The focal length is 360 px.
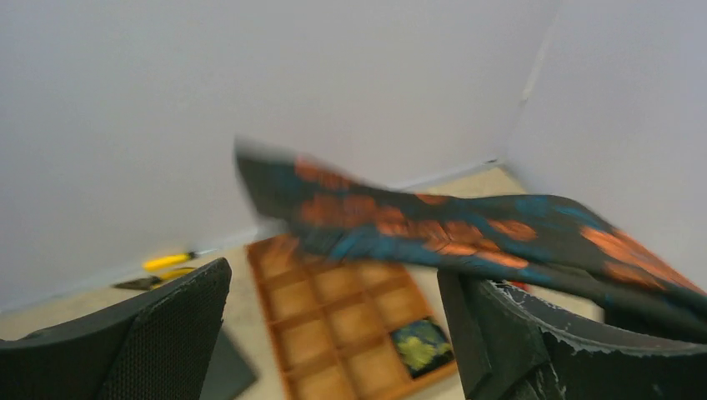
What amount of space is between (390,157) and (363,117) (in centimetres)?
13.4

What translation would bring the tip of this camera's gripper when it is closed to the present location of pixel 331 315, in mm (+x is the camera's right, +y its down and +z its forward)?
(-40, 170, 478)

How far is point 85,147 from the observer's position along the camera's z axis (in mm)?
522

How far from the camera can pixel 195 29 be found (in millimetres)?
485

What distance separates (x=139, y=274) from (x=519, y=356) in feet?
2.53

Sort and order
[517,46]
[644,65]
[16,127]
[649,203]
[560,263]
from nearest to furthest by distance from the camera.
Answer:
1. [560,263]
2. [16,127]
3. [644,65]
4. [649,203]
5. [517,46]

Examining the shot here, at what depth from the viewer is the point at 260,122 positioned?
2.009 feet

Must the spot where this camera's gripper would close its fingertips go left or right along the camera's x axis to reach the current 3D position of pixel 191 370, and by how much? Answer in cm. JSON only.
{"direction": "left", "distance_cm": 4.6}

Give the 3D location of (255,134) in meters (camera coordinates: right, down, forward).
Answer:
(-0.180, -0.120, 0.623)

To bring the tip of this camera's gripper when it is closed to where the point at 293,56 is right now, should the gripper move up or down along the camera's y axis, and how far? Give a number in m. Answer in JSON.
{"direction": "up", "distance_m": 0.256}

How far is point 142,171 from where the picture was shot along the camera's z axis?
58.0 cm

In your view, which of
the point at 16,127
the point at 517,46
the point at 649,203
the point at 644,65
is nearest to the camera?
the point at 16,127

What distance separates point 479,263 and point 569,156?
0.77 metres

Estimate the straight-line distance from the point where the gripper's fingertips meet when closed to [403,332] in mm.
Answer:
421

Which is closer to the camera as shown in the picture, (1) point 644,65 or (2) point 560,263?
(2) point 560,263

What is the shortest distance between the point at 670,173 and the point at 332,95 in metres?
0.58

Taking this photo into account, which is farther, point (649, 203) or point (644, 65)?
point (649, 203)

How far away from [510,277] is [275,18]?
0.53 meters

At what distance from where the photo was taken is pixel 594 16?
2.042 ft

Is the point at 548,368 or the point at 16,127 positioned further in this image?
the point at 16,127

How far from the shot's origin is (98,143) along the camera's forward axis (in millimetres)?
527

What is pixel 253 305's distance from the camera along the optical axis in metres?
0.65

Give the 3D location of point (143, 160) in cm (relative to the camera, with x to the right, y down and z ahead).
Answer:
(-34.6, -6.9, 57.1)

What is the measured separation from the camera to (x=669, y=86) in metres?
0.55

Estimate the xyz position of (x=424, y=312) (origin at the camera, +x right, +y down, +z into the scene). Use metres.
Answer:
(0.112, 0.185, 0.610)

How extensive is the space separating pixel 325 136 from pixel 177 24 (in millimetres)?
298

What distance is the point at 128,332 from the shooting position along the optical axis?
0.270 feet
